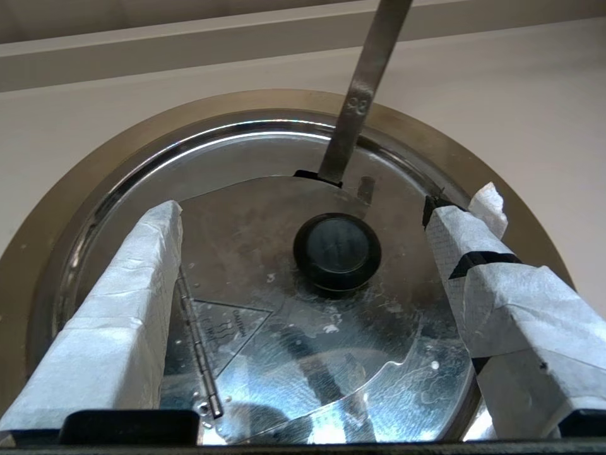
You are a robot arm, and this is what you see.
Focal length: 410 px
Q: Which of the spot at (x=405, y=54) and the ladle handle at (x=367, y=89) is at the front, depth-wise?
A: ladle handle at (x=367, y=89)
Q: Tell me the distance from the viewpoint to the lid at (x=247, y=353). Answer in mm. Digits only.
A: 194
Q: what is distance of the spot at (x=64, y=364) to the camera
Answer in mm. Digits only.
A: 66
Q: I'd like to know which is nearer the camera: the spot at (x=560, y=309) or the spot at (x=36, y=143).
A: spot at (x=560, y=309)
